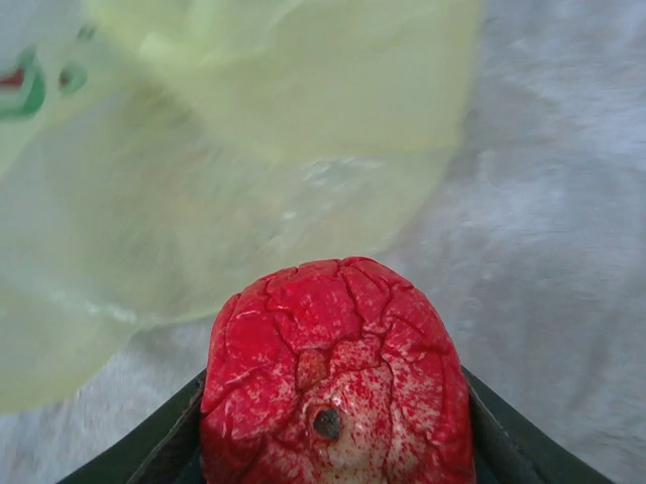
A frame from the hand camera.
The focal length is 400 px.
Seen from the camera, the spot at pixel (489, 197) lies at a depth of 20.3 centimetres.
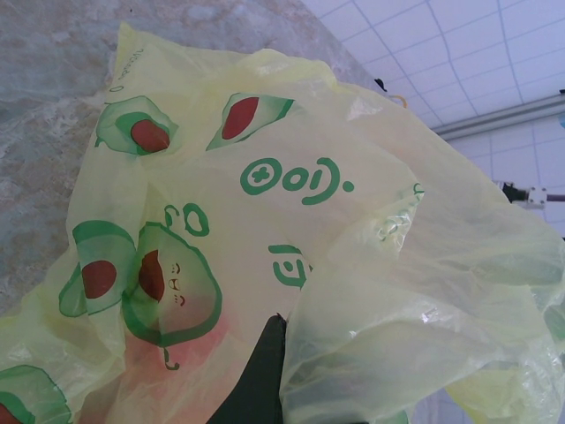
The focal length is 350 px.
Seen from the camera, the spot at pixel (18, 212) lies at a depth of 18.0 centimetres.
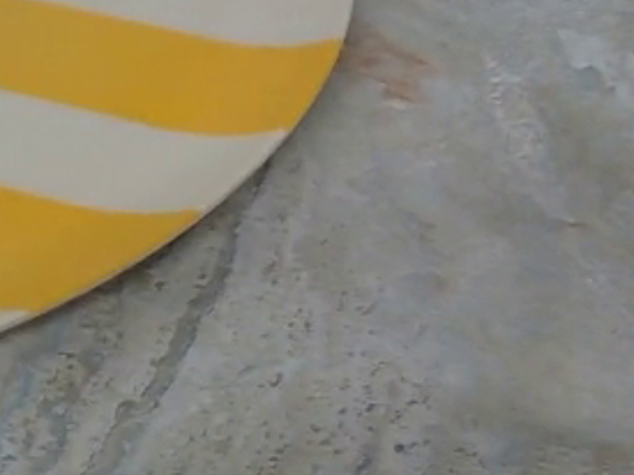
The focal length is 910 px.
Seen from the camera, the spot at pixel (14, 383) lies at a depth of 19.4 centimetres.
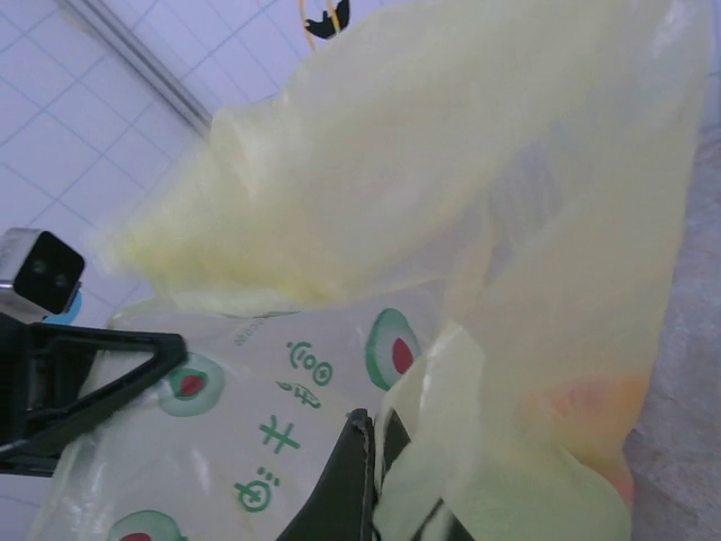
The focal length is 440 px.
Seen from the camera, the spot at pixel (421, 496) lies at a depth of 5.9 centimetres.
